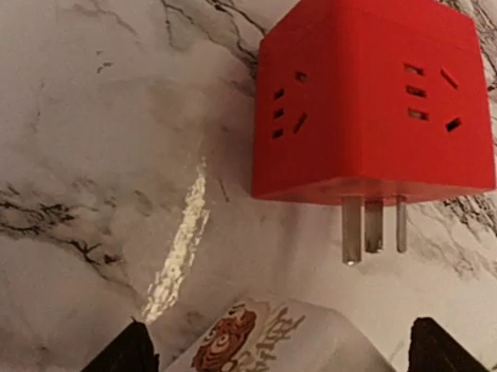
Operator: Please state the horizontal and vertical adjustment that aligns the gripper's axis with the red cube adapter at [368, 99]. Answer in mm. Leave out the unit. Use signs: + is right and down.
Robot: (20, -53)
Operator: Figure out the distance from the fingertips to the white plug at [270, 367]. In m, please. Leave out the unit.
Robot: 0.011
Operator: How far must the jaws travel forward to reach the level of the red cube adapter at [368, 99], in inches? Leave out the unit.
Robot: 1.1
